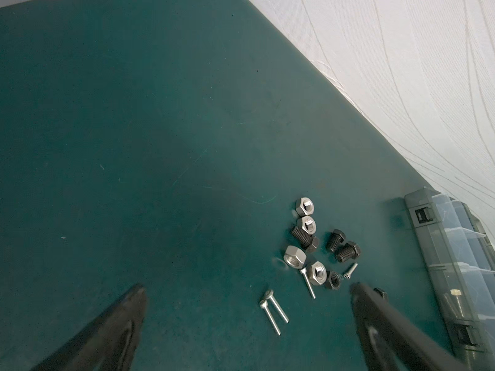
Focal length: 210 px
In OpenGL-style texture coordinates with v = 0 at the bottom of the image, which has the greater v, the bolt at <336, 237> or the long thin screw at <262, 303>?

The bolt

Pulling the bolt at <336, 237> to centre it in the picture: is the leading edge its right or left side?

Left

Which of the bolt at <336, 237> or the long thin screw at <262, 303> would a wiper moving downward from the image's top border reach sooner?

The bolt

To centre the bolt at <336, 237> in a zoomed-in view, which direction should the view window pan, right or left?

Right

